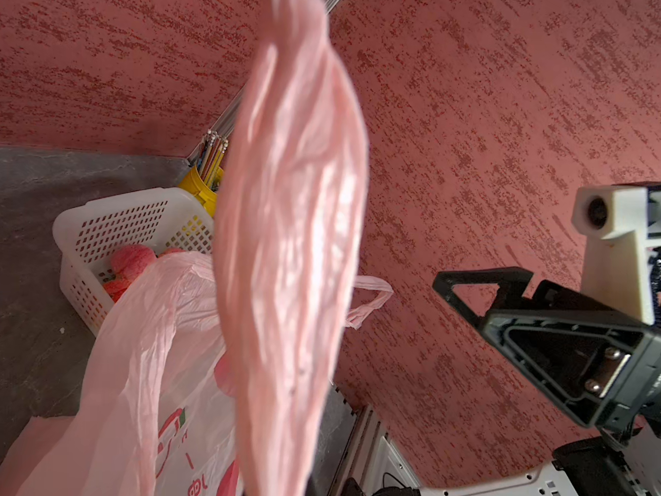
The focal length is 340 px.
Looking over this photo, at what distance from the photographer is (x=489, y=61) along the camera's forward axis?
2.248 feet

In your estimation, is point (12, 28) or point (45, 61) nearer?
point (12, 28)

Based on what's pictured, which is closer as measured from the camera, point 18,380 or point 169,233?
point 18,380

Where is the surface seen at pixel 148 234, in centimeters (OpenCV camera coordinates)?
(-30.7, -2.2, 54.1)

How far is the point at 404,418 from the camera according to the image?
33.14 inches

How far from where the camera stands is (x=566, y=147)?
26.61 inches

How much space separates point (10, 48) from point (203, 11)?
11.03 inches

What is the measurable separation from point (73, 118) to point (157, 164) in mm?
207

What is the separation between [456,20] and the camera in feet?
2.261

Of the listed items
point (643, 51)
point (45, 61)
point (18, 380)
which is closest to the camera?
point (18, 380)

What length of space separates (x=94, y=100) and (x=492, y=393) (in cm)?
91.7

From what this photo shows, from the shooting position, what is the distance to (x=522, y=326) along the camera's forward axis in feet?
0.740

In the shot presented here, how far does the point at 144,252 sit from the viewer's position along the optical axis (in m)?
0.464

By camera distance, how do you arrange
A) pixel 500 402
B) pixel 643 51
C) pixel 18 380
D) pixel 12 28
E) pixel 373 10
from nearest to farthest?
pixel 18 380 < pixel 12 28 < pixel 643 51 < pixel 373 10 < pixel 500 402

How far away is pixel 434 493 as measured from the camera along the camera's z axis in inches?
19.86

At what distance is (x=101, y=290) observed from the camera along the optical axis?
34.1 centimetres

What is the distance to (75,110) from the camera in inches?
19.85

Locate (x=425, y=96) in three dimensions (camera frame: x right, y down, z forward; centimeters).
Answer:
(18.1, -28.1, 72.4)

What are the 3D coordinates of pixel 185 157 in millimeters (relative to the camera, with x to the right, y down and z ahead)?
(-369, -215, 829)

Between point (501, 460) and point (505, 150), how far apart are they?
601mm

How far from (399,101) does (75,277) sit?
652mm

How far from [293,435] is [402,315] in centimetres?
76.5
